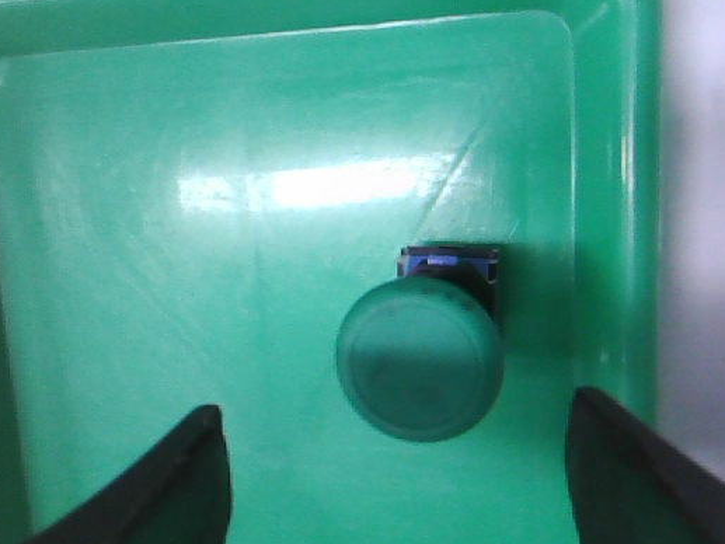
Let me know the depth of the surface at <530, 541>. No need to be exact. 23 centimeters
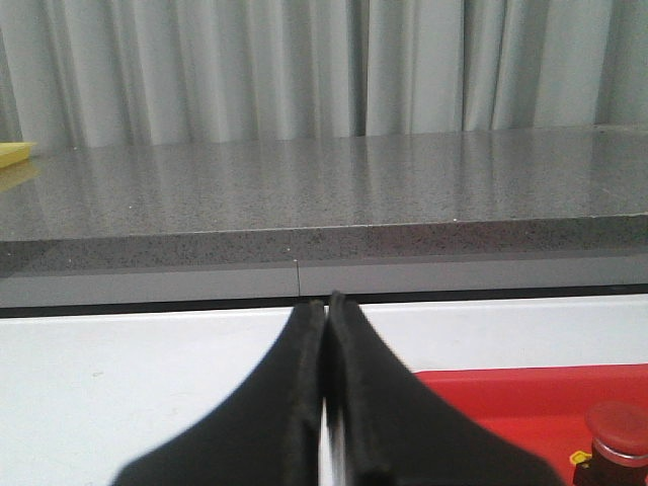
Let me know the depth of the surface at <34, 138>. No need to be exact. 117 centimeters
